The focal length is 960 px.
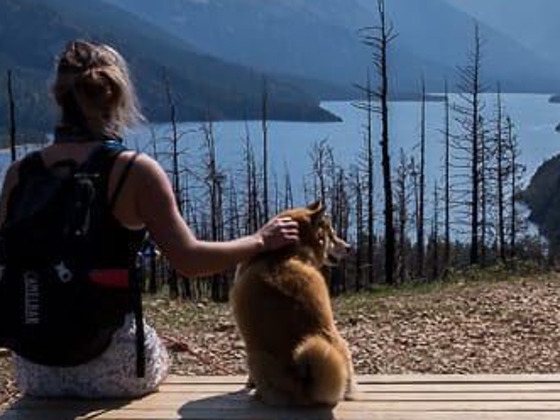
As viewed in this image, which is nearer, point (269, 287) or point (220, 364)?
point (269, 287)

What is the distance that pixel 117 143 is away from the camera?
3.94m

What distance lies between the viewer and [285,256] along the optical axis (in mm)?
4073

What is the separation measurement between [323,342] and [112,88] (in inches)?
51.4

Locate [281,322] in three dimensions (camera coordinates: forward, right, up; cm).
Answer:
(401, 1, -46)

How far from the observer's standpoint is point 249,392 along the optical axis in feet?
13.9

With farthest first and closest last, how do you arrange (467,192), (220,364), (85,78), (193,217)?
(193,217), (467,192), (220,364), (85,78)

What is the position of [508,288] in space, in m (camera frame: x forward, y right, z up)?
(13.46, 3.26, -1.13)

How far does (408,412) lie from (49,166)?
1.70 m

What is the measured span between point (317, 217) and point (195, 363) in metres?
5.40

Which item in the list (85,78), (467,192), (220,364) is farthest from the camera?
(467,192)

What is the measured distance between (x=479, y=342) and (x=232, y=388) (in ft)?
20.1

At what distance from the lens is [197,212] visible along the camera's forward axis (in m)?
52.0

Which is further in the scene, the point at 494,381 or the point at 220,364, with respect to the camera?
the point at 220,364

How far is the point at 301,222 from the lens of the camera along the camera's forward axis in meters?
4.19

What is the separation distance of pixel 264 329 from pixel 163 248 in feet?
1.78

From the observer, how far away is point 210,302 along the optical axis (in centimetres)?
1370

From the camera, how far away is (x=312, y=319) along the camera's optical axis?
402 centimetres

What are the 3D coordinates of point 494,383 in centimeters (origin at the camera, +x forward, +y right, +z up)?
(436, 99, -80)

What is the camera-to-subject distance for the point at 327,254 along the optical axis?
428 centimetres

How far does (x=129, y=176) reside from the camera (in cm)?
379

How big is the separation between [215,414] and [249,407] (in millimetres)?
162
